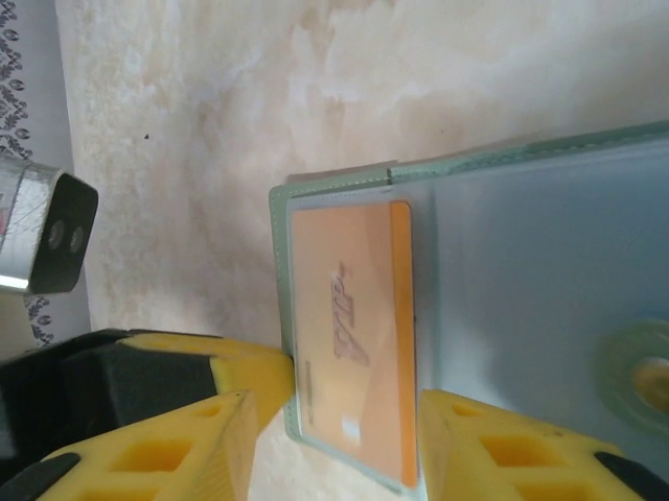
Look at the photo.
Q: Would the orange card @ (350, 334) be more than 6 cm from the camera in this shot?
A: yes
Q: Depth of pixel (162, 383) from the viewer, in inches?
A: 5.2 in
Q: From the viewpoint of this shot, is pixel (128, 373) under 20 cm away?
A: yes
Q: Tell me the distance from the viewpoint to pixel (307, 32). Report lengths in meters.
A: 0.151 m
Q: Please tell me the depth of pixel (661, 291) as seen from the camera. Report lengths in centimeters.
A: 7.6 cm
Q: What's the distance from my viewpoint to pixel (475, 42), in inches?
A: 4.1 in
